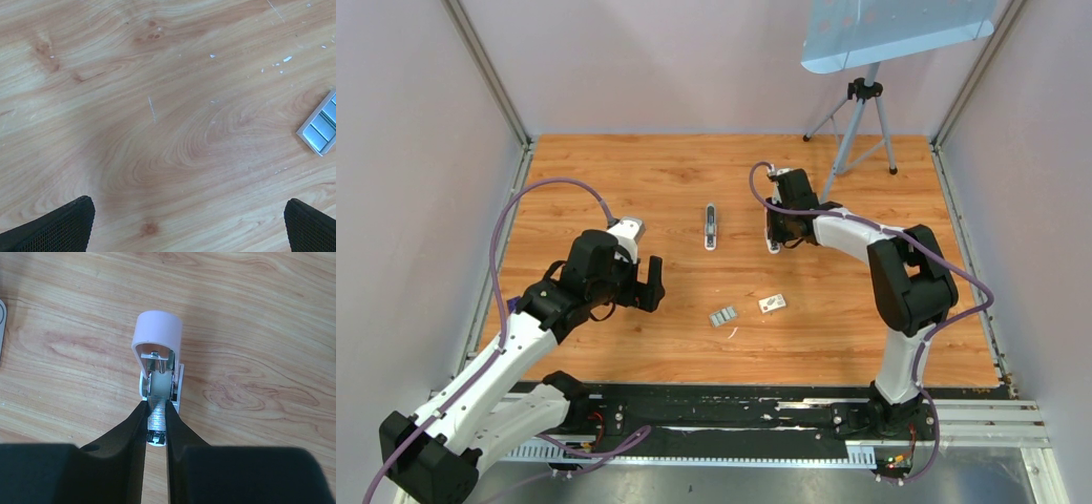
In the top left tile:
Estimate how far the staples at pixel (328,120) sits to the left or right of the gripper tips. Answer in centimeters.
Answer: Right: 12.5 centimeters
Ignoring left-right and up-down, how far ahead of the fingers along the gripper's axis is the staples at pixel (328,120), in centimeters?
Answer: 13.8 centimeters
